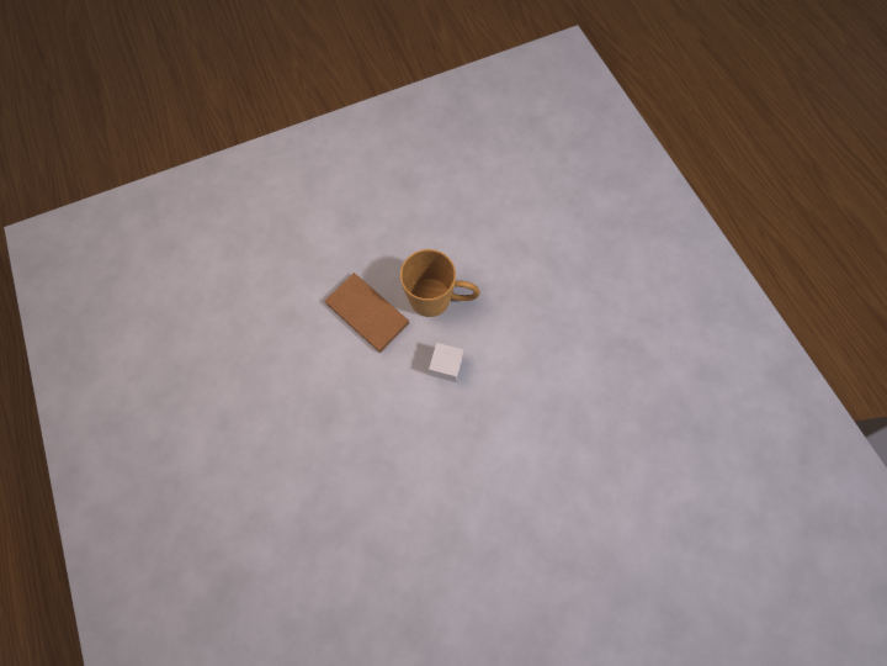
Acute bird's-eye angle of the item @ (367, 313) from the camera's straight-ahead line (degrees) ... 47
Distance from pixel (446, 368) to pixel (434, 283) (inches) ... 6
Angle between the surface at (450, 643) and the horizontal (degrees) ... 0
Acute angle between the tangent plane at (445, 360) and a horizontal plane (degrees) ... 0
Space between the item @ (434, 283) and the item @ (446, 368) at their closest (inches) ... 2
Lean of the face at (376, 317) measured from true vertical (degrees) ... 90
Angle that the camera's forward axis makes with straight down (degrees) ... 17
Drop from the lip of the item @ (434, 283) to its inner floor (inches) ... 4
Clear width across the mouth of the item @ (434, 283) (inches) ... 3
